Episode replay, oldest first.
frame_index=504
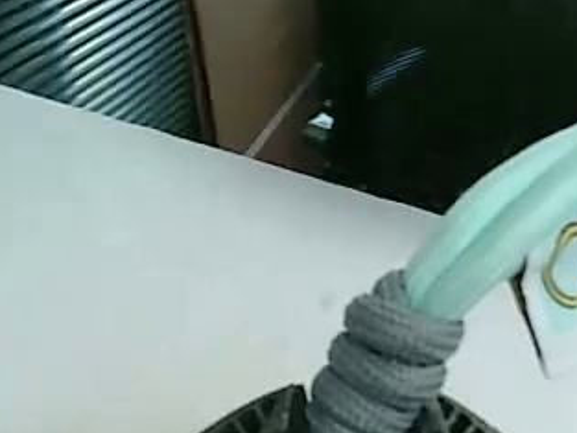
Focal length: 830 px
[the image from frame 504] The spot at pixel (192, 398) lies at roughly 0.46 metres from the camera.
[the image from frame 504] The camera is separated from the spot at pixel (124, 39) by 1.28 metres.
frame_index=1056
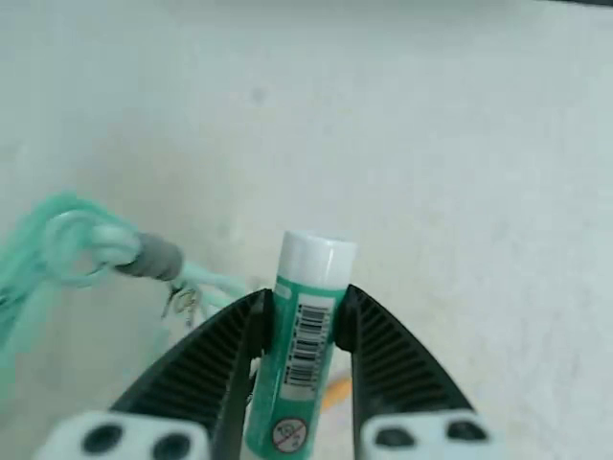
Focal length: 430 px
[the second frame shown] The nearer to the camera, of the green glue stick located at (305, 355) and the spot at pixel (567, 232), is the green glue stick located at (305, 355).
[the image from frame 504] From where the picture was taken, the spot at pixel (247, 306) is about 0.51 metres away.
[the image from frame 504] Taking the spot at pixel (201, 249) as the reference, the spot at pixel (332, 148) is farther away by 0.29 metres.
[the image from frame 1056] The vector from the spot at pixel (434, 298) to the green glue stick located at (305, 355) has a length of 0.20 metres.
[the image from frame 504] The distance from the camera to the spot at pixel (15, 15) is 1.09 metres.
